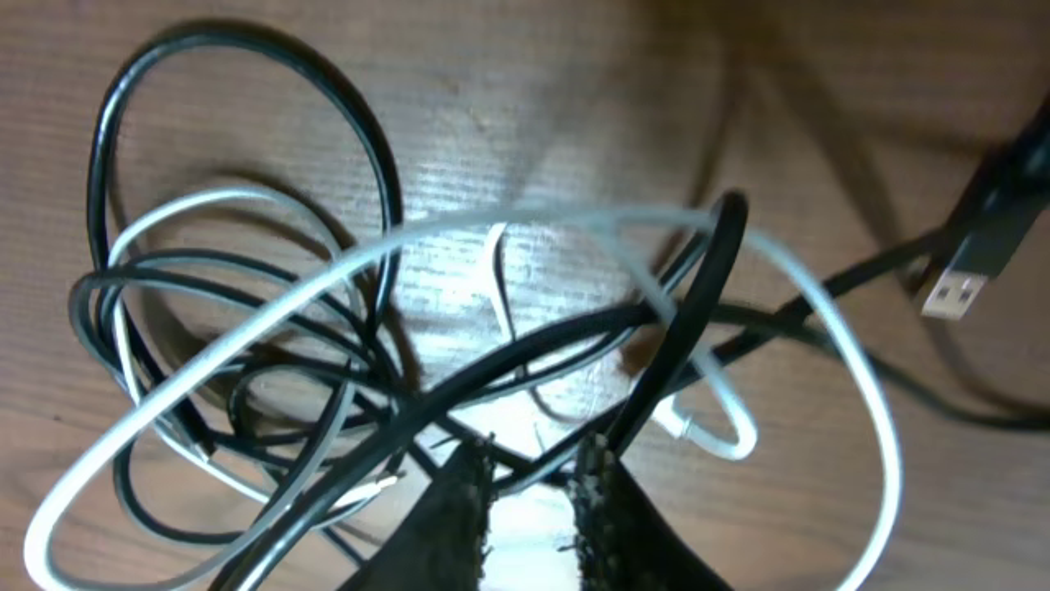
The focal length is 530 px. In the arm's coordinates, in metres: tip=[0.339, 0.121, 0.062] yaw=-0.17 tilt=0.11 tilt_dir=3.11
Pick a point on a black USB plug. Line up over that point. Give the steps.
Black USB plug: at (1014, 166)
Going straight down, the gripper lands at: (547, 307)
Gap right in the image ≈ 0.109 m
Gap up in the image ≈ 0.045 m
Image right, in the arm's axes = (cos(yaw), sin(yaw)) = (cos(-0.17), sin(-0.17)) = (0.986, -0.169)
Image up, in the arm's axes = (-sin(yaw), cos(yaw)) = (0.169, 0.986)
Move = gap right × image right + gap up × image up = 0.109 × (0.986, -0.169) + 0.045 × (0.169, 0.986) = (0.115, 0.026) m
Goal = tip + move = (0.339, 0.121) + (0.115, 0.026) = (0.454, 0.147) m
Distance to move = √(0.115² + 0.026²) = 0.118 m
Lined up already (within 0.02 m)? 0.118 ≥ 0.02, so no
